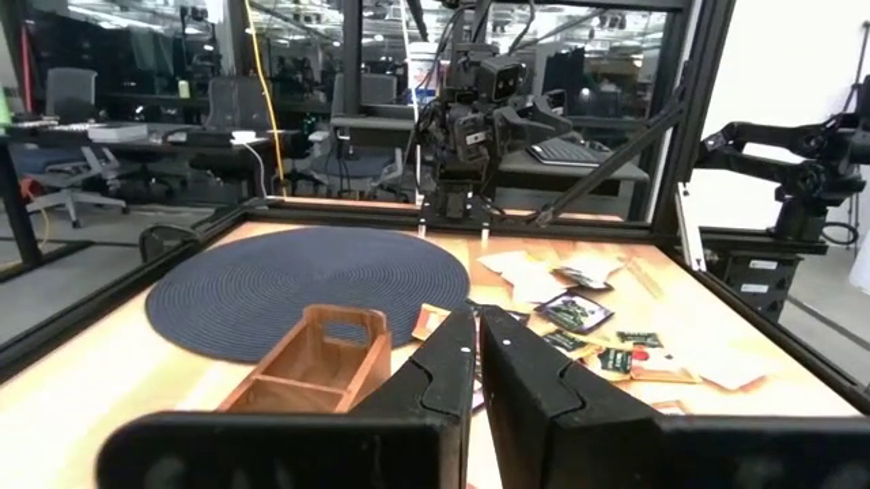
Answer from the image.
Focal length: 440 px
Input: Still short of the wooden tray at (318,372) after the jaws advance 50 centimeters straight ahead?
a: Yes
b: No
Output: b
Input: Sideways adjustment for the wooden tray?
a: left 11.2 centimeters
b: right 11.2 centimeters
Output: a
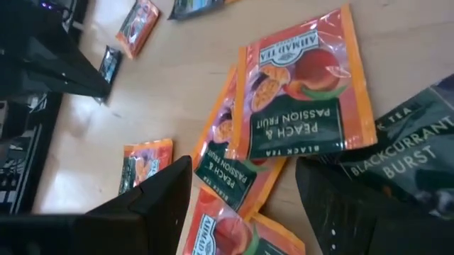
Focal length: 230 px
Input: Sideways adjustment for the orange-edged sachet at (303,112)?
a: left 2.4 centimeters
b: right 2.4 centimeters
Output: b
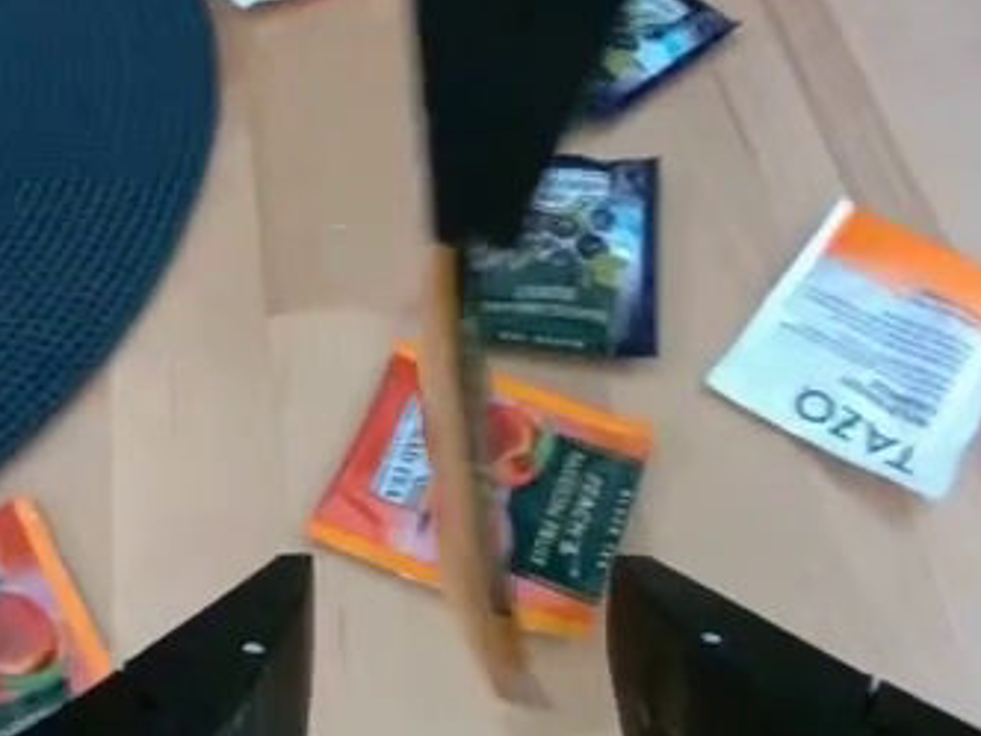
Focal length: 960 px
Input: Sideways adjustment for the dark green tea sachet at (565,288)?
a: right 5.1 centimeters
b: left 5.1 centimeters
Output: a
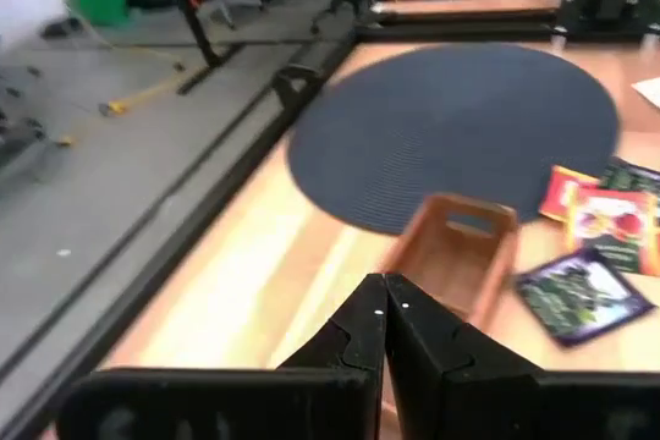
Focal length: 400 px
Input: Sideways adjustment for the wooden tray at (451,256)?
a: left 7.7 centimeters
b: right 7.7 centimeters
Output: b
